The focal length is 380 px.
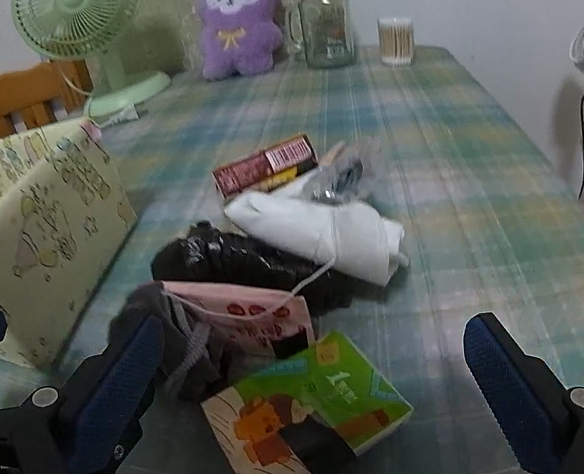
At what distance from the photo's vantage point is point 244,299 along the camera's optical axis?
0.172 m

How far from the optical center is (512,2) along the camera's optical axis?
0.522 m

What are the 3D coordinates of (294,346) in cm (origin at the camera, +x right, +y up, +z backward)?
(0.1, -5.4, -18.5)

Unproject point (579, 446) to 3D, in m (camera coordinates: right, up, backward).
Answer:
(0.051, -0.040, -0.048)

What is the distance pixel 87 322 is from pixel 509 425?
0.795ft

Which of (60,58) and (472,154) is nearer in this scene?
(472,154)

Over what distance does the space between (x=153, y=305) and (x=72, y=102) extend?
763mm

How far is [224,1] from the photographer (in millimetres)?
522

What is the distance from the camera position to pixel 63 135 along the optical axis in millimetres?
249

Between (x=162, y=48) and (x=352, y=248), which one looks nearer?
(x=352, y=248)

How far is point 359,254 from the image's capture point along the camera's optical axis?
0.558ft

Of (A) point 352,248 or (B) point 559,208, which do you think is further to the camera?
(B) point 559,208

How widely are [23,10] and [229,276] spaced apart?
0.559 metres

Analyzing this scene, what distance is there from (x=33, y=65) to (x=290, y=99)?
0.675 metres

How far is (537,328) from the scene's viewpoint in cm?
17.1

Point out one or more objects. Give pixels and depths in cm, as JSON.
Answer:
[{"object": "green tissue pack", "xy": [311, 410], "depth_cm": 14.1}]

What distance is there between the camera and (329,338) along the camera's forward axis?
6.45 inches

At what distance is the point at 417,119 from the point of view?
0.372 m
